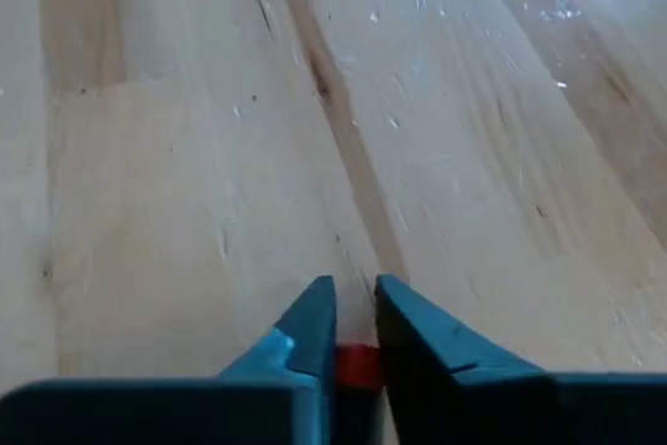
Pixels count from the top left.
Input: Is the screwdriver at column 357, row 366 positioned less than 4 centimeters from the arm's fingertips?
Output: yes
